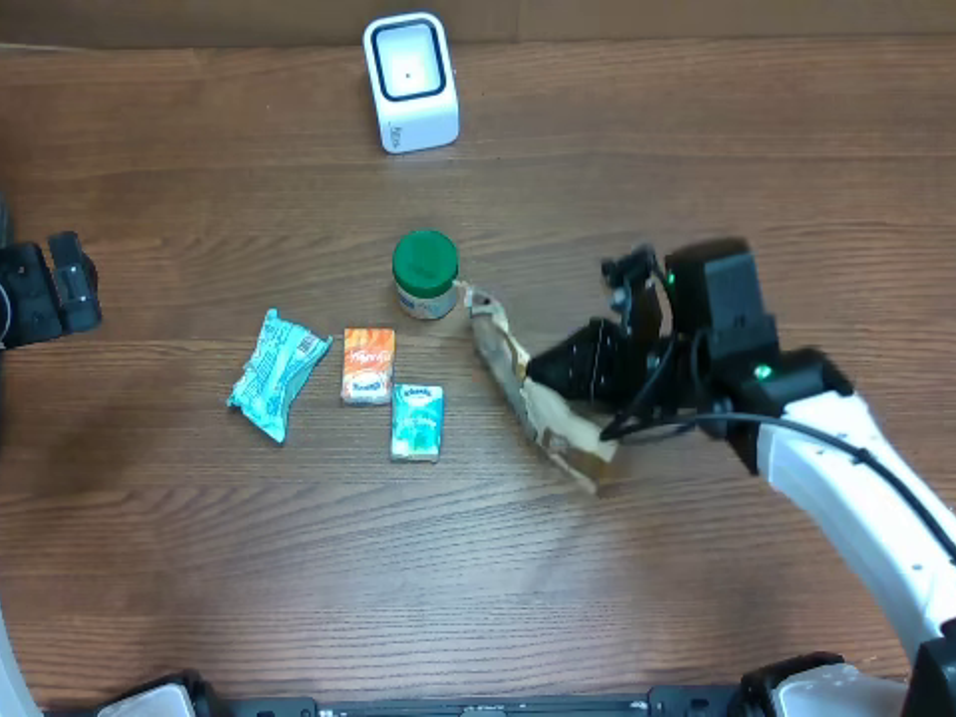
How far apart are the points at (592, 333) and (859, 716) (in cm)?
31.9
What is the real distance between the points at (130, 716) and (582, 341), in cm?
43.7
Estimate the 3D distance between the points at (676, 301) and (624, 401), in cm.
10.0
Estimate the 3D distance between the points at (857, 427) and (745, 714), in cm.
28.1
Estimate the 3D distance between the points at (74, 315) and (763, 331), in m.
0.483
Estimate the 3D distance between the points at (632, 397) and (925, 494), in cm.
25.2
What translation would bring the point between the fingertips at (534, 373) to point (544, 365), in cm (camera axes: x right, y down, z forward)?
0.7, -0.7, -1.5
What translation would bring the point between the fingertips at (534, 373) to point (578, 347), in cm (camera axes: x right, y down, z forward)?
3.1, -2.3, -5.1
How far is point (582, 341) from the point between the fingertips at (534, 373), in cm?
7.0
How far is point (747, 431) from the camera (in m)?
0.587
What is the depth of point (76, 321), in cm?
63.4
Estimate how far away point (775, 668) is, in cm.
71.0
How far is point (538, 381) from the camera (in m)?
0.799
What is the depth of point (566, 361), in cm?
79.4
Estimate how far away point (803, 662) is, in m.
0.702
